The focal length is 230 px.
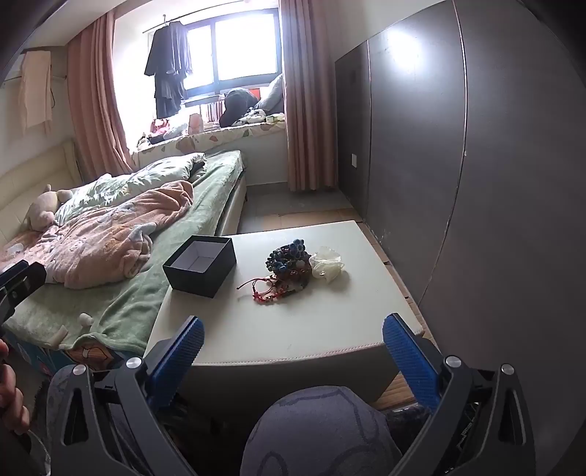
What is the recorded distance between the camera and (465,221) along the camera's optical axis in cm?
53.6

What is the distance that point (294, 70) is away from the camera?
4.324ft

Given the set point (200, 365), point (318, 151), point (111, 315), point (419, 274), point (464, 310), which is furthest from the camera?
point (318, 151)

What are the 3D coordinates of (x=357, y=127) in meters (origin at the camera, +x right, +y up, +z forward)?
(0.429, 0.816, 1.306)

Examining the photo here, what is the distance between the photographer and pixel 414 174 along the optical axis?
793 mm

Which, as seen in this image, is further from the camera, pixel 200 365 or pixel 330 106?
pixel 330 106

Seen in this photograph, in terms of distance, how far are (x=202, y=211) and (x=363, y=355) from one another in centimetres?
70.2

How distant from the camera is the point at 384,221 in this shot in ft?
3.79

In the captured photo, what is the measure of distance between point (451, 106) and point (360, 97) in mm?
849

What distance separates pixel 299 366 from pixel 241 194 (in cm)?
146.5

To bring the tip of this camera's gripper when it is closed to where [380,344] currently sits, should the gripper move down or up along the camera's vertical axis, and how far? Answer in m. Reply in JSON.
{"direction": "down", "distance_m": 0.099}

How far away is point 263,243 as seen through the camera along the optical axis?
0.53 metres

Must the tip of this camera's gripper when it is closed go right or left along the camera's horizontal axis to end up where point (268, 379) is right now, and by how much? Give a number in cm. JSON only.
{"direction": "left", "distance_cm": 3.7}

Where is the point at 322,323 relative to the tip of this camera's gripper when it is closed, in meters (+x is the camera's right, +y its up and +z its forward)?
(0.044, -0.076, 0.202)

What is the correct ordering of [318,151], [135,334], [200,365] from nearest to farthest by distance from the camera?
1. [200,365]
2. [135,334]
3. [318,151]

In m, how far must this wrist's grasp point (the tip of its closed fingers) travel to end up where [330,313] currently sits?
0.23

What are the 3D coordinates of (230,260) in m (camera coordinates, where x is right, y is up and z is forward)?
(-0.128, -0.023, 0.454)

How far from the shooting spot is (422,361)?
0.07 meters

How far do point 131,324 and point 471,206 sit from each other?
0.89 metres

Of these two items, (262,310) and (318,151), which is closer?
(262,310)

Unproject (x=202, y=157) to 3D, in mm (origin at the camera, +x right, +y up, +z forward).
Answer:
(-580, 590, 1272)

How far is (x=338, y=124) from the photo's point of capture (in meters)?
1.68

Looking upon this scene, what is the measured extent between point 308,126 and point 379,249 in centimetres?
111.2

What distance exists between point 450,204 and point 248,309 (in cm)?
68.5

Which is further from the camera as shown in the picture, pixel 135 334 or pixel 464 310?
pixel 464 310

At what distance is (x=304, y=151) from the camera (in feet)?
5.64

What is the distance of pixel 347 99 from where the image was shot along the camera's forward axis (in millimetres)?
1353
